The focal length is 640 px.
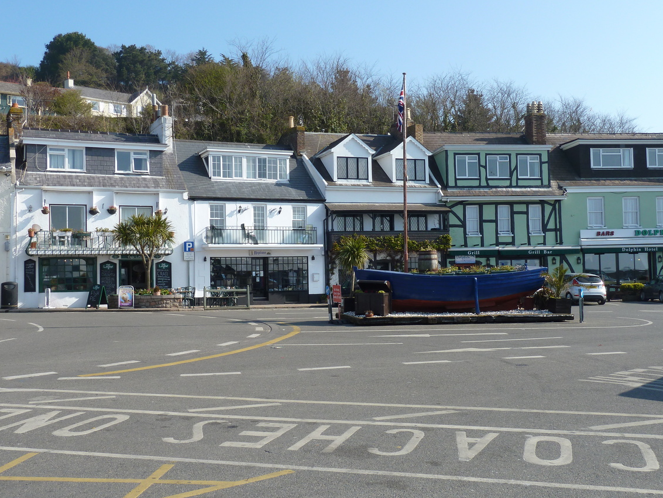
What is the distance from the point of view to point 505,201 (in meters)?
39.8

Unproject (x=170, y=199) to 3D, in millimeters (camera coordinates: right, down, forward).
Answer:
(-8758, -2691, 34649)

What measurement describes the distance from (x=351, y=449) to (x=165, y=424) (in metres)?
2.32

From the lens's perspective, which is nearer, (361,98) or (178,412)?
(178,412)

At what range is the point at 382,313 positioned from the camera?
2013cm

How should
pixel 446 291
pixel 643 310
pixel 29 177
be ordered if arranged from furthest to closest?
1. pixel 29 177
2. pixel 643 310
3. pixel 446 291

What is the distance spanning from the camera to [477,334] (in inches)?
672

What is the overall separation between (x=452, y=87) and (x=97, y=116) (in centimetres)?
3275

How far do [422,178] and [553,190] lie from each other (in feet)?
27.4

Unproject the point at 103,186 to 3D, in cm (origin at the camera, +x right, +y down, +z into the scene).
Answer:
(-1200, -328, 3342)

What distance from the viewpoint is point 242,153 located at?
37.4 m

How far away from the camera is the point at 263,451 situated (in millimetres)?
6028

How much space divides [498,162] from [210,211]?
1828 centimetres

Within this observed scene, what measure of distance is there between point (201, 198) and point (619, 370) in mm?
27561

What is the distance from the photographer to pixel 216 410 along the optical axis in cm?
786

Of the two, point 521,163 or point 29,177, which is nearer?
point 29,177

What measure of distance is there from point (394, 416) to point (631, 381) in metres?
4.61

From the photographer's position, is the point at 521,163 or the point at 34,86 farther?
the point at 34,86

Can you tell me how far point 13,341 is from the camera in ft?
51.8

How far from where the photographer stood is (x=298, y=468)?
5.50 meters

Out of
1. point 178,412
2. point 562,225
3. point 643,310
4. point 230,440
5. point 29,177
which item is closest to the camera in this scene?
point 230,440

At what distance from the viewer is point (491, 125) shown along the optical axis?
57.5 meters

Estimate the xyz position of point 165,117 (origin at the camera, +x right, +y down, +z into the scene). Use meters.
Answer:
(-9.56, -7.55, 36.62)
